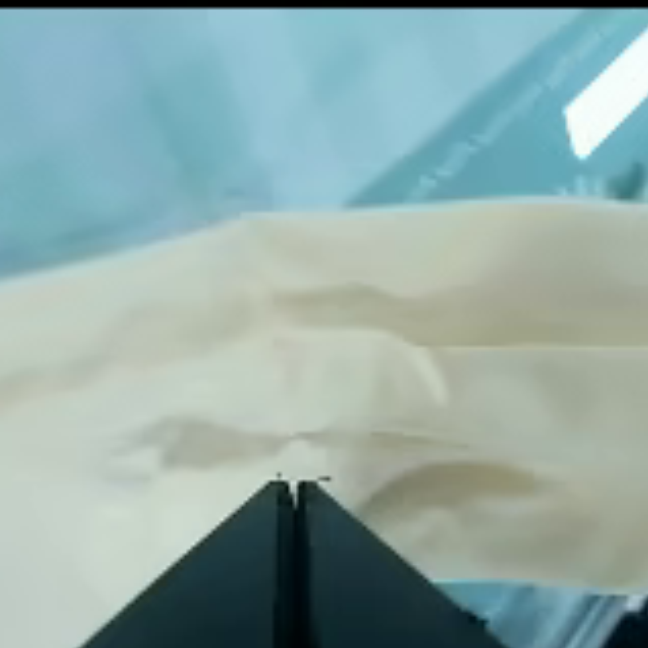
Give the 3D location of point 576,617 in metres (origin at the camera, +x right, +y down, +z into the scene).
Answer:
(0.155, 0.180, 0.596)

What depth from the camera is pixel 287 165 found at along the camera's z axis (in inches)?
14.87

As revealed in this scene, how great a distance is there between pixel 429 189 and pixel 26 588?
24.3 centimetres

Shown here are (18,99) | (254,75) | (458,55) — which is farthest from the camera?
(458,55)

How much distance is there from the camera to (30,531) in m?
0.313

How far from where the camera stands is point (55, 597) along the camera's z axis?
0.323 metres

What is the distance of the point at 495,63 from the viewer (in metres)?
0.467

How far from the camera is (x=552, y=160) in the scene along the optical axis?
0.516 metres

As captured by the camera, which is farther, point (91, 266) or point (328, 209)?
point (328, 209)

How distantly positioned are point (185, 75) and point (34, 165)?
0.066 meters

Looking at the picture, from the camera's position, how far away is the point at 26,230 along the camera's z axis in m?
0.301

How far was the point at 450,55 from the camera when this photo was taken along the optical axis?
441mm

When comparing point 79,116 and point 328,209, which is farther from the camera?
point 328,209

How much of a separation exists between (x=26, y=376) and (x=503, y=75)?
0.919ft

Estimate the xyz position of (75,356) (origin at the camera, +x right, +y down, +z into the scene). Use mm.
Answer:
(-81, 11, 317)

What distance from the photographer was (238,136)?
358 millimetres

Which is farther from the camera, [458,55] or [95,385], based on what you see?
[458,55]

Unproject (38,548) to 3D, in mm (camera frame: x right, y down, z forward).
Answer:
(-93, 73, 316)

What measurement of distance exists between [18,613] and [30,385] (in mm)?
75

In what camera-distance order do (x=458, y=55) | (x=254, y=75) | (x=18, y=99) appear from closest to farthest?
(x=18, y=99)
(x=254, y=75)
(x=458, y=55)

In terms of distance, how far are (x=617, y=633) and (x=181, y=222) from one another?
0.446 meters

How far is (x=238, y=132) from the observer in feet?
1.173

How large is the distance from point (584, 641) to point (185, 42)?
451mm
